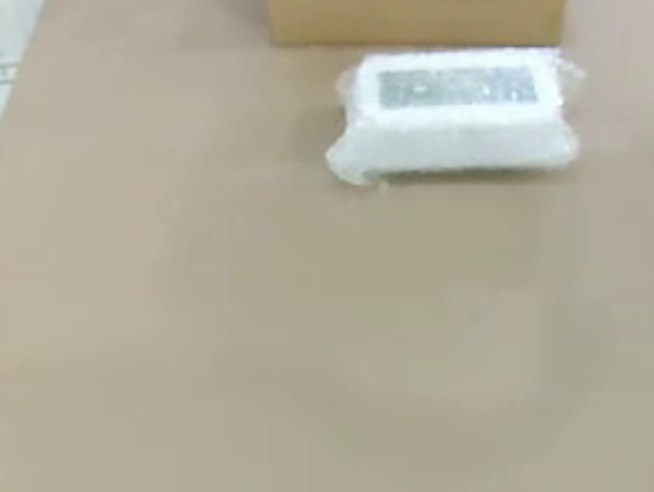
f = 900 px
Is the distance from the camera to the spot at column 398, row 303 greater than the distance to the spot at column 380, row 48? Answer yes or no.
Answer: no
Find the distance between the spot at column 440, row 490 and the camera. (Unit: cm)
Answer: 49.1 centimetres
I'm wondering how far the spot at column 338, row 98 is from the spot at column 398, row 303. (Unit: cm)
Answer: 20.5 centimetres
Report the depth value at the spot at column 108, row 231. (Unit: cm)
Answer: 62.9 centimetres
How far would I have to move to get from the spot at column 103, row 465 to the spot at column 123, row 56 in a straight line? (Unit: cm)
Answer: 38.6 centimetres
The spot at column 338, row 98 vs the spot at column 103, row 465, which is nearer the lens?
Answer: the spot at column 103, row 465
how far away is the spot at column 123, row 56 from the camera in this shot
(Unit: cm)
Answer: 76.1 centimetres
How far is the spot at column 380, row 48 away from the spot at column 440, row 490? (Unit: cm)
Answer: 39.9 centimetres
